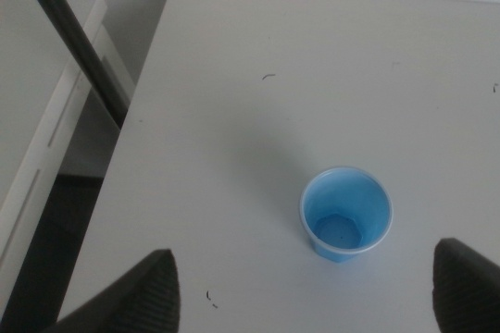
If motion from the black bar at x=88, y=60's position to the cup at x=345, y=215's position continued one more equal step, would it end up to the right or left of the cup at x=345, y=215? Right
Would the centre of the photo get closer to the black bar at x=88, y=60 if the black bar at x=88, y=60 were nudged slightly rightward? Yes
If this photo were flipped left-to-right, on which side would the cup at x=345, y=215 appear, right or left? Left
